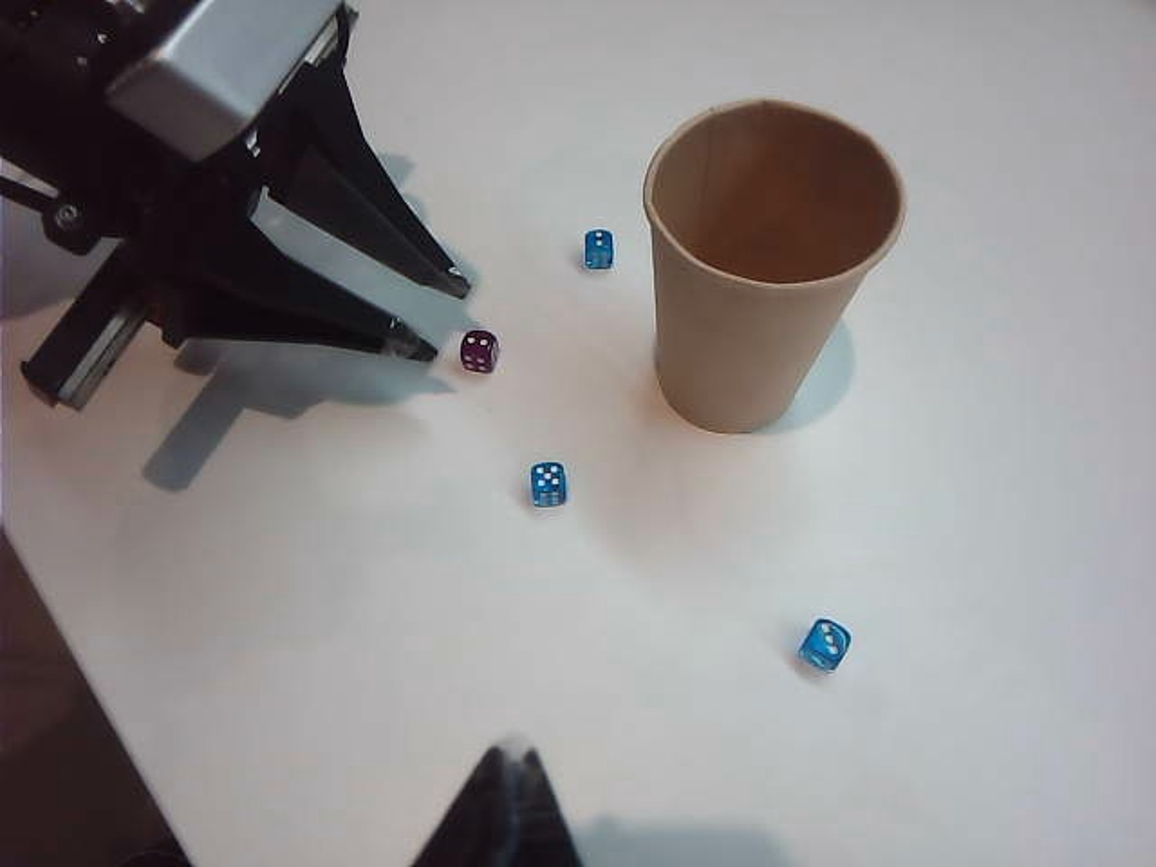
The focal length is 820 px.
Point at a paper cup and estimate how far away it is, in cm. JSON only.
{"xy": [772, 199], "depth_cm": 27.9}
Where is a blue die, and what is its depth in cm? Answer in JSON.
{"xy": [824, 645], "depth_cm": 25.0}
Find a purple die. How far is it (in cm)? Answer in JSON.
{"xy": [479, 344], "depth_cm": 30.9}
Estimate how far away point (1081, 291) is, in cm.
33.8
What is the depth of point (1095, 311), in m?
0.33
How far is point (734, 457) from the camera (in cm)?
29.8
